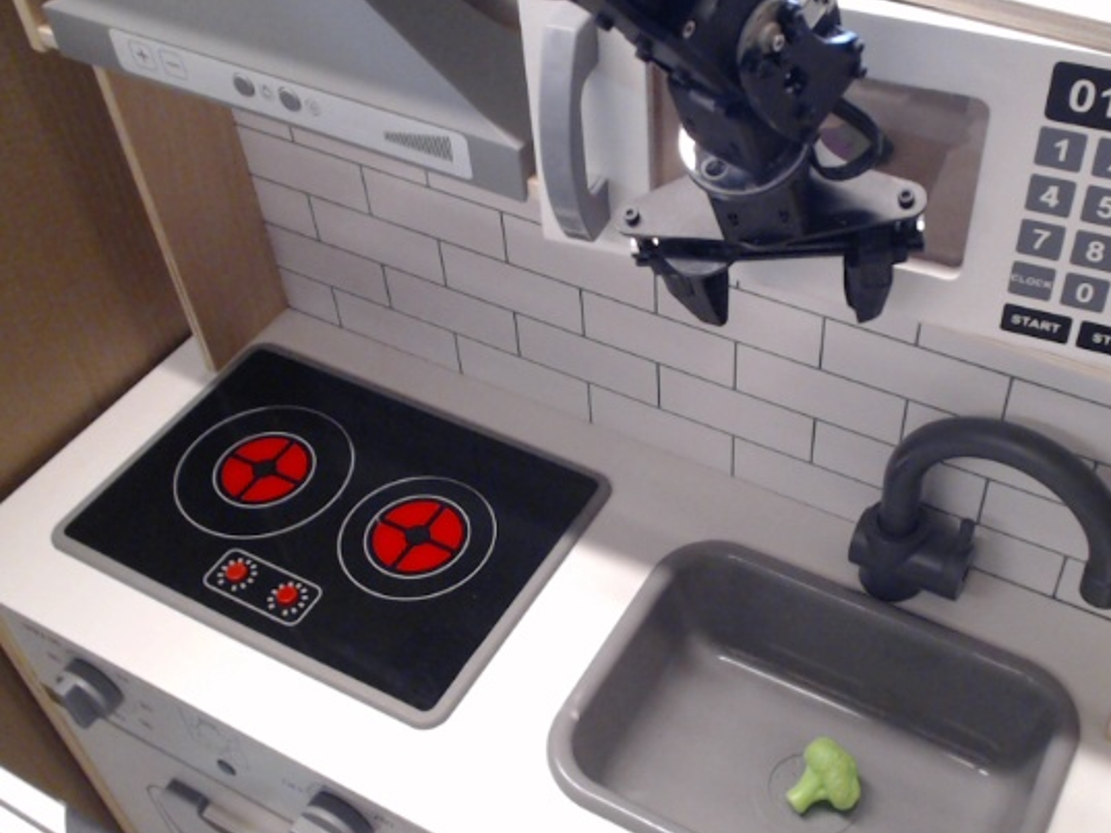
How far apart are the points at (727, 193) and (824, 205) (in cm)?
5.4
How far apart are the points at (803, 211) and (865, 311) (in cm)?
7.0
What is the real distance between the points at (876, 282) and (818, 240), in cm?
2.5
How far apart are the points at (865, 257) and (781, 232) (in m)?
0.03
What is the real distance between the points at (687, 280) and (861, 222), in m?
0.07
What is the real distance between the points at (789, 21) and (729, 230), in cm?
10.3
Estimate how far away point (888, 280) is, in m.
0.43
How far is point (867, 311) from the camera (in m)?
0.46
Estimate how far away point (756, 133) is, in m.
0.35
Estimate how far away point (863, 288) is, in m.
0.44
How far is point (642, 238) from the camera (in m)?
0.43
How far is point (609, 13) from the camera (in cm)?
27.3
